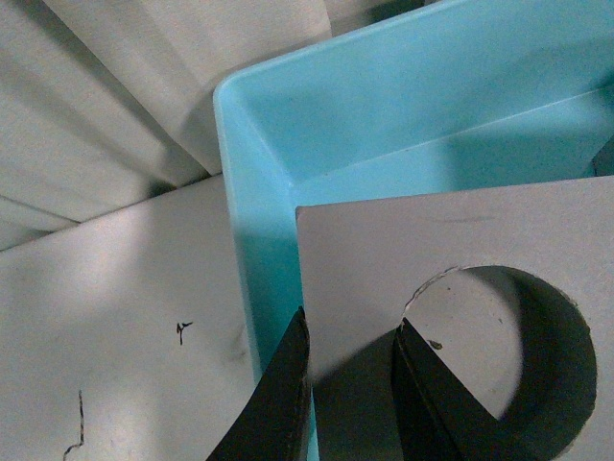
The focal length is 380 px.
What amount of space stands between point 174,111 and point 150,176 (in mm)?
83

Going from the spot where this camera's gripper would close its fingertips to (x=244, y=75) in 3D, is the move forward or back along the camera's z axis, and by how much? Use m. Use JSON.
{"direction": "forward", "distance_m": 0.095}

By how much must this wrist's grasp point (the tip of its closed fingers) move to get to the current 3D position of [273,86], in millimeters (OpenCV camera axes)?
(-27, -102, 104)

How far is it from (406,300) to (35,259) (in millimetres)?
335

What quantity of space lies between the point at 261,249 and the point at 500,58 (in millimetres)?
178

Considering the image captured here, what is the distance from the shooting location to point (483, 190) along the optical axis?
3.67 inches

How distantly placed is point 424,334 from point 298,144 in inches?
6.90

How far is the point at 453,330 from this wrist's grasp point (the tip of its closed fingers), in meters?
0.030

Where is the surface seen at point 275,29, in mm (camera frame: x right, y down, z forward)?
(-15, -103, 189)

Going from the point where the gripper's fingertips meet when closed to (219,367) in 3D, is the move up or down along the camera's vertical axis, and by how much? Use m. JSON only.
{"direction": "down", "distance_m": 0.064}

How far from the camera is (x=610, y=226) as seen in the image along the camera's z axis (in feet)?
0.294

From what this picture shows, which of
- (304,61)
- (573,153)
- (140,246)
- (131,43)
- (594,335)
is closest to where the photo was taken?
(594,335)

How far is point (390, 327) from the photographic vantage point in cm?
9.0

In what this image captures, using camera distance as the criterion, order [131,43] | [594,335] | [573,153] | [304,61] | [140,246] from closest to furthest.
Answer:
[594,335], [131,43], [304,61], [573,153], [140,246]

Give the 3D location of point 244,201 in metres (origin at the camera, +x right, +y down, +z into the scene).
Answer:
(-0.029, -0.016, 0.176)

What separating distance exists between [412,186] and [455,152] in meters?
0.041

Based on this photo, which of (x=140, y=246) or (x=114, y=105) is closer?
(x=114, y=105)

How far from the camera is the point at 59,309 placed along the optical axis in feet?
0.958

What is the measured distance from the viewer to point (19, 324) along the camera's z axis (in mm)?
295

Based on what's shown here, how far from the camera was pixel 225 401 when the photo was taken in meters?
0.240

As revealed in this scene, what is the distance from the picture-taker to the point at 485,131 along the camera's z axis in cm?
27.1

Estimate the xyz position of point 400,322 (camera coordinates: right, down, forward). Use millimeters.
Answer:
(22, 20, 90)

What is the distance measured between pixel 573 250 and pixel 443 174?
0.183 m

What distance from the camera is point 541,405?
0.328ft

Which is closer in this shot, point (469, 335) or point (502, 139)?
point (469, 335)

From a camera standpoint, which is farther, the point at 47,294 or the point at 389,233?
the point at 47,294

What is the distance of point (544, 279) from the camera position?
0.090 metres
